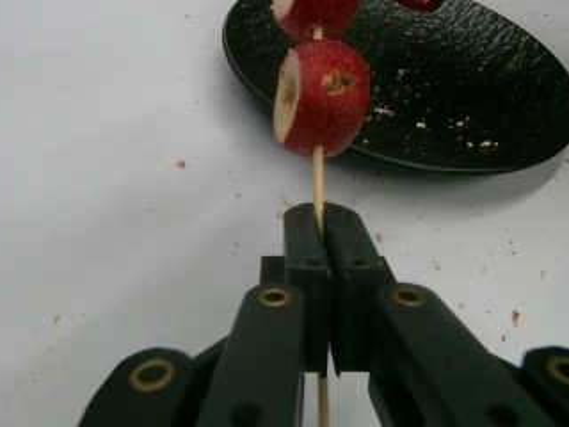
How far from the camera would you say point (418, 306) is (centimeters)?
Close to 6.8 centimeters.
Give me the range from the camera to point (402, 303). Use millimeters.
69 millimeters from the camera.
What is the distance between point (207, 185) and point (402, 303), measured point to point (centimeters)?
About 12.2 centimeters.
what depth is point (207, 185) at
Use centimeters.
17.4 centimeters.
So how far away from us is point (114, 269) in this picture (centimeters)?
The depth is 14.3 centimeters.
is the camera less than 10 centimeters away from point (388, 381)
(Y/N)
Y.
